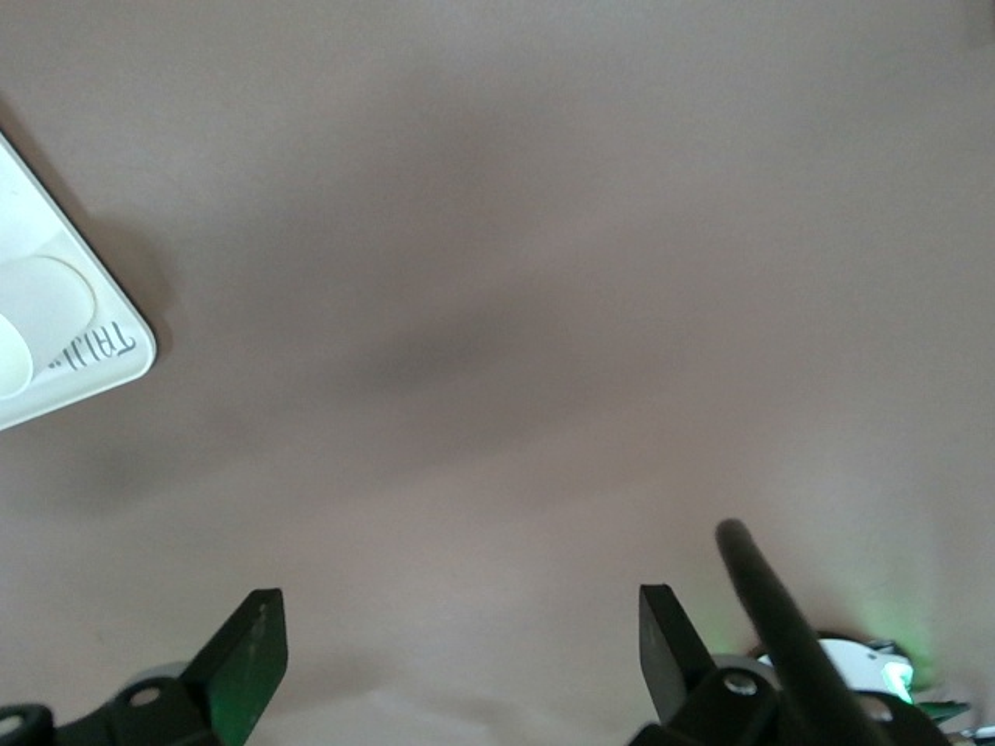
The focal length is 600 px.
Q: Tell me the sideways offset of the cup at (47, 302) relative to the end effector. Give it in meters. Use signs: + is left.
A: +0.279
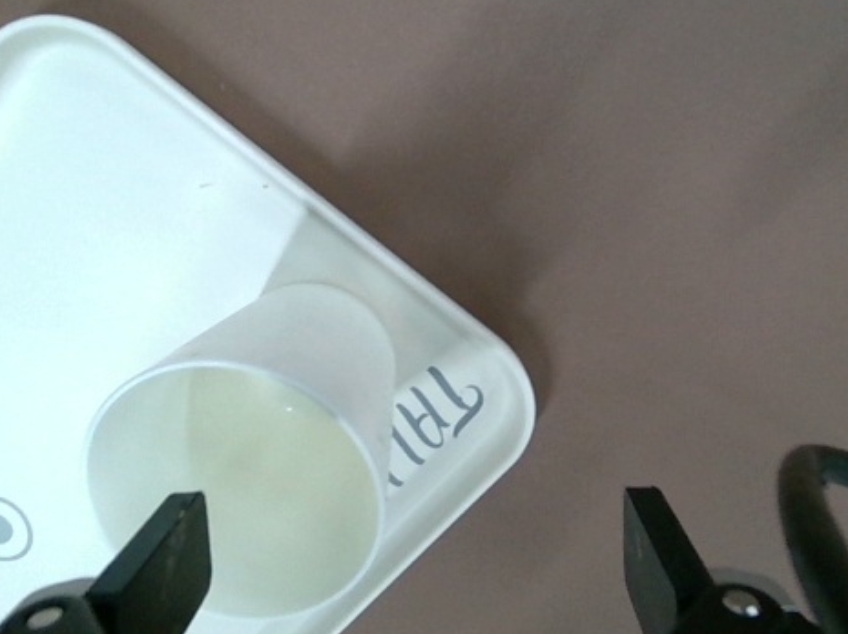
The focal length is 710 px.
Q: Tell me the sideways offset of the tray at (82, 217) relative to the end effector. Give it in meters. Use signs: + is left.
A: +0.120
